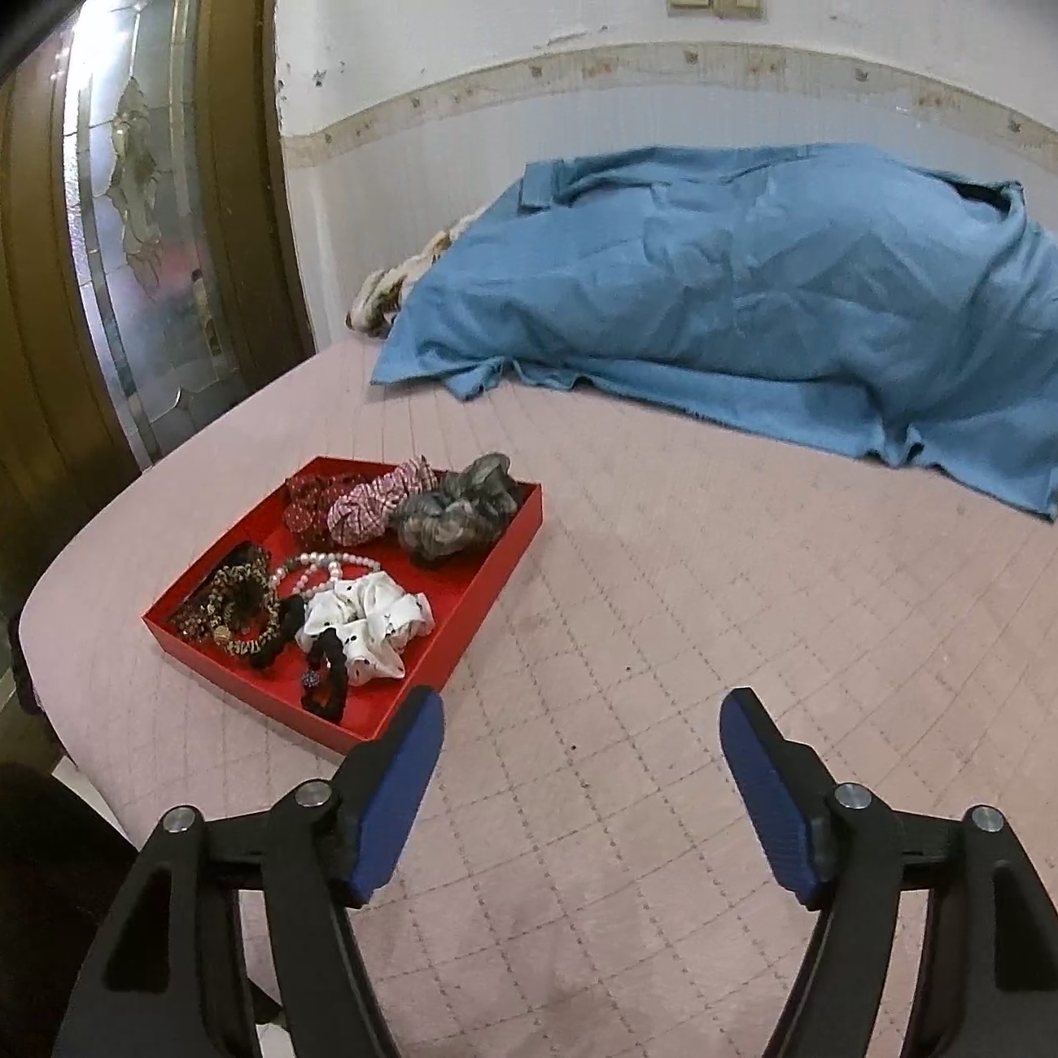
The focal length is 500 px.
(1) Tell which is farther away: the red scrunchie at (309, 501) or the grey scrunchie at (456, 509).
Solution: the red scrunchie
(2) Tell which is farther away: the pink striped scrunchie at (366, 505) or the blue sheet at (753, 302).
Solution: the blue sheet
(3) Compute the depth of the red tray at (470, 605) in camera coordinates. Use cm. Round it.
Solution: 29 centimeters
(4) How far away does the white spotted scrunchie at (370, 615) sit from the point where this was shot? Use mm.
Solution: 262 millimeters
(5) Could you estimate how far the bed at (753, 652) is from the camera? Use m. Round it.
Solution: 0.30 meters
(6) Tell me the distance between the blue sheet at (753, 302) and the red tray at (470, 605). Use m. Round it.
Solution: 0.46 meters
